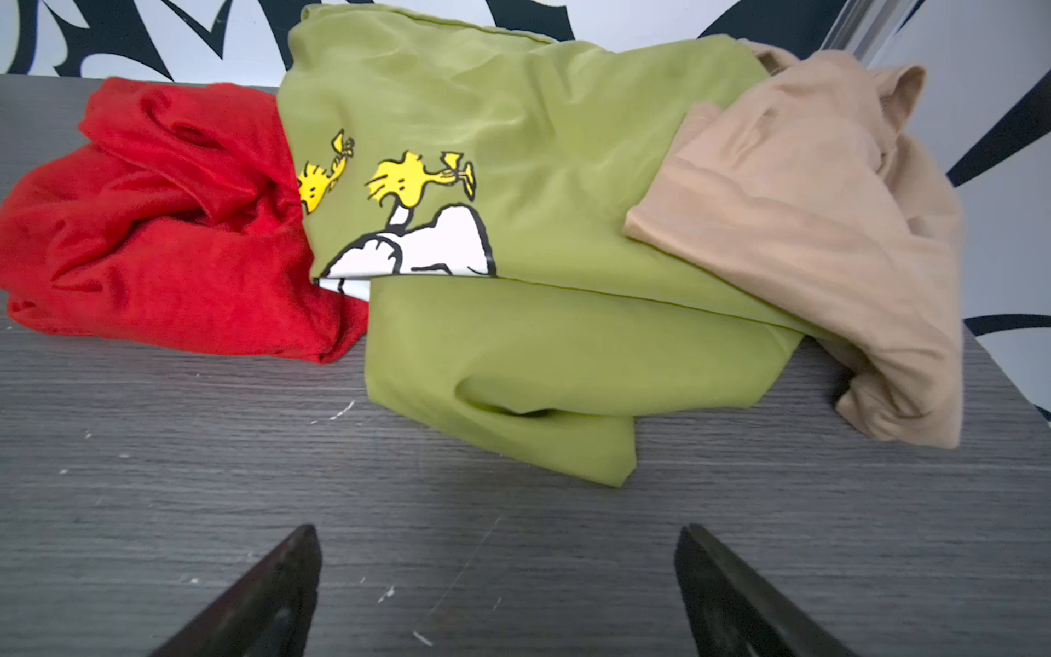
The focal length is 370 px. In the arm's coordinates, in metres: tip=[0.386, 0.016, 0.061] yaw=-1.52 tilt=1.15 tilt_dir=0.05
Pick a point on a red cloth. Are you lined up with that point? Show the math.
Red cloth: at (155, 247)
Going straight down, the gripper lands at: (500, 574)
Offset right in the image ≈ -0.147 m
Offset up in the image ≈ 0.107 m
Image right, in the arm's axes = (cos(yaw), sin(yaw)) = (cos(-1.52), sin(-1.52)) = (0.051, -0.999)
Image up, in the arm's axes = (-sin(yaw), cos(yaw)) = (0.999, 0.051)
Move = offset right * image right + offset up * image up = -0.147 * (0.051, -0.999) + 0.107 * (0.999, 0.051) = (0.099, 0.152) m
Target = tip + move = (0.386, 0.016) + (0.099, 0.152) = (0.485, 0.168) m
Distance to move = sqrt(0.099^2 + 0.152^2) = 0.181 m
Lined up (within 0.02 m)? 0.181 >= 0.02, so no
